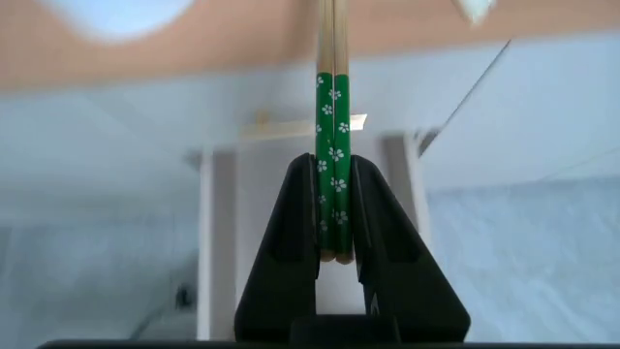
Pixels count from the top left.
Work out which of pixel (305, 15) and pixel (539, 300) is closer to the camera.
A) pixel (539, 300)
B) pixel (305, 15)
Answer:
B
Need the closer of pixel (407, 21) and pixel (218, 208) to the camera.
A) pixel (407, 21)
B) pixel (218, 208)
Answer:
A
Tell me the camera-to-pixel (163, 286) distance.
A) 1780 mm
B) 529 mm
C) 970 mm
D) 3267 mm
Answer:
C
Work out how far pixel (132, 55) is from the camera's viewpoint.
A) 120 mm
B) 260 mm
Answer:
B
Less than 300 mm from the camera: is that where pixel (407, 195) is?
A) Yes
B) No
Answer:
B
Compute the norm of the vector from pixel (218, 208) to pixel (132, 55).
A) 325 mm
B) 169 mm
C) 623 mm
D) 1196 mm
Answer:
A
